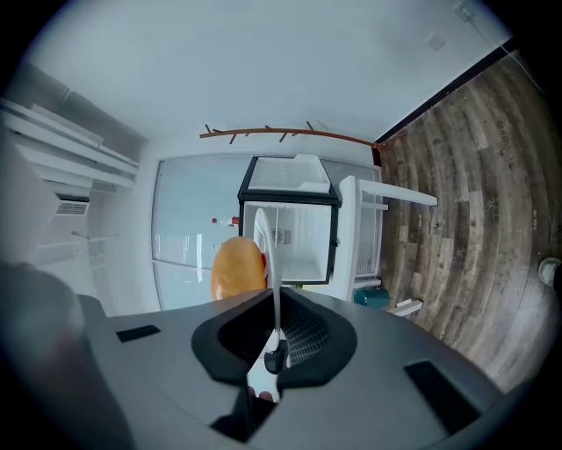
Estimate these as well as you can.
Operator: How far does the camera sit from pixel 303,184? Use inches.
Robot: approx. 21.9 in
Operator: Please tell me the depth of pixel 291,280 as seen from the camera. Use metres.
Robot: approx. 0.610 m
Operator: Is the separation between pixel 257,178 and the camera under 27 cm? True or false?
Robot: false
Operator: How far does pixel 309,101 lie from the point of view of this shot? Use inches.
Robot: approx. 29.4 in
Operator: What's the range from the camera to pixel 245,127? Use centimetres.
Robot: approx. 106.0 cm
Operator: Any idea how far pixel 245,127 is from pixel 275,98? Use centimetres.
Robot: approx. 43.0 cm
